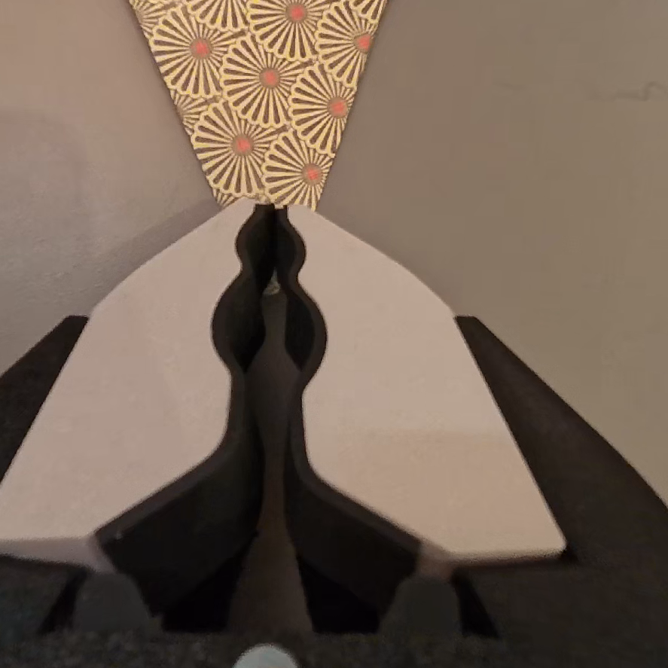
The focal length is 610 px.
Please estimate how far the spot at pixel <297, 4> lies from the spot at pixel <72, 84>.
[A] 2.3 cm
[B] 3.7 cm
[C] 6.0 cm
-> [C]
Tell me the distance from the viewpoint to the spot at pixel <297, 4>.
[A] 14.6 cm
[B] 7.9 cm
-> [A]
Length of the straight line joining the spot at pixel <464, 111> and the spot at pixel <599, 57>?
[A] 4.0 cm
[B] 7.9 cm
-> [A]
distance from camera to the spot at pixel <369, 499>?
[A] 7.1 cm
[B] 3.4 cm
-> [A]
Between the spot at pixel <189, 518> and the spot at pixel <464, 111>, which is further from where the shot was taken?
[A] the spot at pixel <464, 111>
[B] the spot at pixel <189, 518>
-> [A]
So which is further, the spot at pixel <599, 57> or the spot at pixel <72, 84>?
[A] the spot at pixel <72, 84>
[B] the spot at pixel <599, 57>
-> [B]
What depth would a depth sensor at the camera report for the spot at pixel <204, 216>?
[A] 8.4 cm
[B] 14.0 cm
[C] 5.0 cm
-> [B]
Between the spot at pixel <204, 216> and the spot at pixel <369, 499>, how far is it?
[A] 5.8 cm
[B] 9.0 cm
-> [B]
